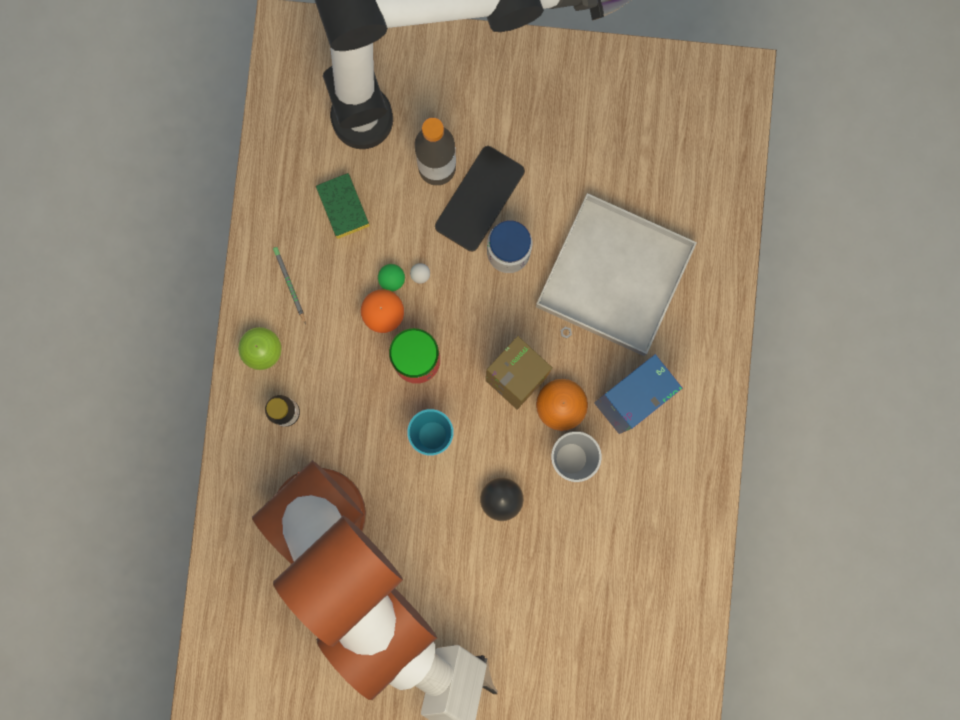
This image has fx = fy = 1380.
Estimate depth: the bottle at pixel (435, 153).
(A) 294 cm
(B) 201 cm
B
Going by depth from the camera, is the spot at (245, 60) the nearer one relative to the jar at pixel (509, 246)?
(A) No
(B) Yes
A
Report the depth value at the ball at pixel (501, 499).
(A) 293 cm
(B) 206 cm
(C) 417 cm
B
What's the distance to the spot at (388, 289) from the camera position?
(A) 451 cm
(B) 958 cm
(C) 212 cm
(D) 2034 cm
C
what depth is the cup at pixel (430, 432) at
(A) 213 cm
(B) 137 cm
A
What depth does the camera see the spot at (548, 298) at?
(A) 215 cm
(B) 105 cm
A
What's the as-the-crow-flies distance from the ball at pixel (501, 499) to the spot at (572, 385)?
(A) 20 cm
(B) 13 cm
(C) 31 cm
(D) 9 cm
A
